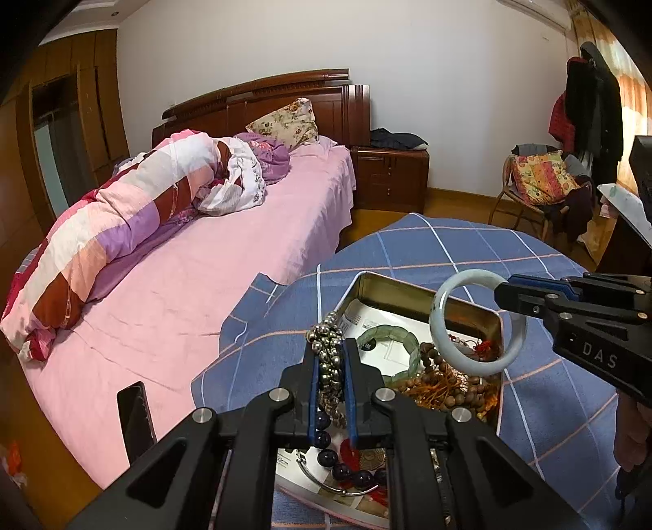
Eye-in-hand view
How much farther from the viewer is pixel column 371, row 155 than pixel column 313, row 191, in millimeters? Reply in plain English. 547mm, approximately.
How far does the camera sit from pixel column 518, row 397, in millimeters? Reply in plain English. I'd say 167mm.
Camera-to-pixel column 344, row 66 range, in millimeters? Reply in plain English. 1364mm from the camera.
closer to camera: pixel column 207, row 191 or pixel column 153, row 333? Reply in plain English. Pixel column 153, row 333.
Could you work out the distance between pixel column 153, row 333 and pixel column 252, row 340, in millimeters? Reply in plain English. About 334mm.
